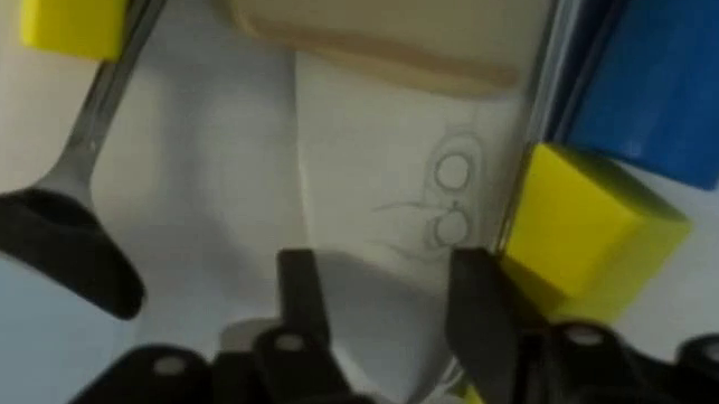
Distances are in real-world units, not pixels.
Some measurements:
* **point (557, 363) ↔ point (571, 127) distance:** 6 centimetres.
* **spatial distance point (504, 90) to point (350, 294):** 5 centimetres.
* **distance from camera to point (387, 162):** 18 centimetres.
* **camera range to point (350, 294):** 18 centimetres.
